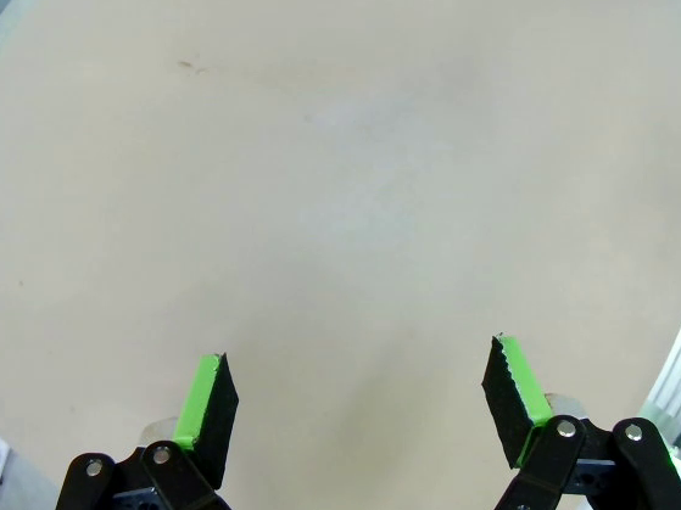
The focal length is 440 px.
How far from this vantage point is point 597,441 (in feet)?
0.297

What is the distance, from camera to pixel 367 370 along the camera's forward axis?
0.278 m

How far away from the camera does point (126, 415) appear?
27.0 cm

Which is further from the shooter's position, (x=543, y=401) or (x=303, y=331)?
(x=303, y=331)

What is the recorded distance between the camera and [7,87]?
265 millimetres

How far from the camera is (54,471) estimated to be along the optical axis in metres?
0.265

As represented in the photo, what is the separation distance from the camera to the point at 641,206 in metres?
0.289

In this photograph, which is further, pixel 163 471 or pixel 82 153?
pixel 82 153

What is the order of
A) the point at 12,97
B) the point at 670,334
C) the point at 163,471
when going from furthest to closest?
the point at 670,334
the point at 12,97
the point at 163,471

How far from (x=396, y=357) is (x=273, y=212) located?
0.122 metres

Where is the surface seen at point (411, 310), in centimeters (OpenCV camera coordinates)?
(4.5, 3.6, 27.9)

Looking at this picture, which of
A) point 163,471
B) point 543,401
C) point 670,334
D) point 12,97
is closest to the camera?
point 163,471

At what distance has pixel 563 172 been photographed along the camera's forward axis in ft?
0.937

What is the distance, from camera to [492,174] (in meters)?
0.283

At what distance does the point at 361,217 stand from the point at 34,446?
30.8cm

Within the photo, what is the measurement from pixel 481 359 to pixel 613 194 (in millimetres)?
161

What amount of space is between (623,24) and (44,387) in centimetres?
55.3

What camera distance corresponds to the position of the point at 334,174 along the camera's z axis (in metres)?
0.278

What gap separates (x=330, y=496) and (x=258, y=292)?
0.150 m

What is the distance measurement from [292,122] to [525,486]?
251 mm

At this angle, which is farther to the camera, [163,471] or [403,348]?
[403,348]

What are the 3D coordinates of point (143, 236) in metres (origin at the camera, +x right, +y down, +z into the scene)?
(-0.130, -0.012, 0.271)

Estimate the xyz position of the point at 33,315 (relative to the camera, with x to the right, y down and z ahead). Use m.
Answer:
(-0.224, 0.045, 0.266)
